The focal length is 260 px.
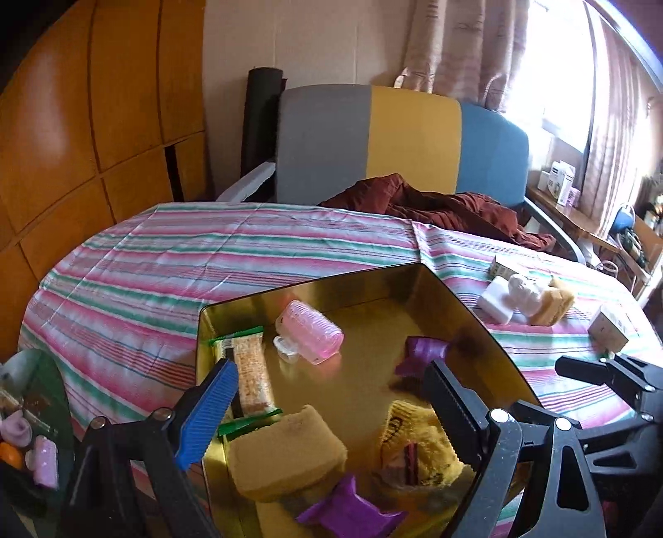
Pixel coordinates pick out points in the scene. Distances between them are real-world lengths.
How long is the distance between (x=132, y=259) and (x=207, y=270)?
0.213 metres

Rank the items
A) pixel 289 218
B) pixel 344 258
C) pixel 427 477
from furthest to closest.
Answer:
pixel 289 218
pixel 344 258
pixel 427 477

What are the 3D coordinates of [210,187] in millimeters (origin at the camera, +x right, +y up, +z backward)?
(-685, 587, -1267)

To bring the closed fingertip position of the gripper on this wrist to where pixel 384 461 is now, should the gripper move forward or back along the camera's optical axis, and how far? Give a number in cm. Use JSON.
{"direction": "forward", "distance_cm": 2.4}

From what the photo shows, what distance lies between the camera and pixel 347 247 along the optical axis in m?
0.431

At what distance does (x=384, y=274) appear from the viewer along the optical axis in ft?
1.005

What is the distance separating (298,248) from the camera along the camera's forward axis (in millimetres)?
428

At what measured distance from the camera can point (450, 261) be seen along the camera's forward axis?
413 mm

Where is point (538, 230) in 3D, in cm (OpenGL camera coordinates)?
(126.8, 36.1, -113.0)

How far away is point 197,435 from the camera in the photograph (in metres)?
0.069

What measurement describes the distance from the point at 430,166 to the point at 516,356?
864 millimetres

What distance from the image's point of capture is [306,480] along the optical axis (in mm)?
145

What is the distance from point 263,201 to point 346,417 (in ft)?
3.355

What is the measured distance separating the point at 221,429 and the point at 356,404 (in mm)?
129

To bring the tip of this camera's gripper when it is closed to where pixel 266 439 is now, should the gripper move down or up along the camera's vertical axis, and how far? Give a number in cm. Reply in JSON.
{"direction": "down", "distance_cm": 6.9}

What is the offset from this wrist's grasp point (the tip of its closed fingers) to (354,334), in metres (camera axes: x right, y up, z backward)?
(0.029, -0.017, -0.161)

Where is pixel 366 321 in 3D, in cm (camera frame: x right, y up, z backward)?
(4.4, -3.9, -30.8)

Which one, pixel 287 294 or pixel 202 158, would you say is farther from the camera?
pixel 202 158

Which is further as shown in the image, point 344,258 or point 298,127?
point 298,127

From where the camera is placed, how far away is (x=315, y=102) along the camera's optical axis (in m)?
0.826

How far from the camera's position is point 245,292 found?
0.346 metres

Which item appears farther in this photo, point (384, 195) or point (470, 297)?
point (384, 195)

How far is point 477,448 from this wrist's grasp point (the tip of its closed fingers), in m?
0.087

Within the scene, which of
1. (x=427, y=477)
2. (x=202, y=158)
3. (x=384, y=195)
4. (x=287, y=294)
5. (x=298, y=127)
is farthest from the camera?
(x=202, y=158)

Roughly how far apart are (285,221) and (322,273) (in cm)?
18.9

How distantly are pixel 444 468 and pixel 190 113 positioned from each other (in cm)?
149.4

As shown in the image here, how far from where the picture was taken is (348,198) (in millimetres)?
629
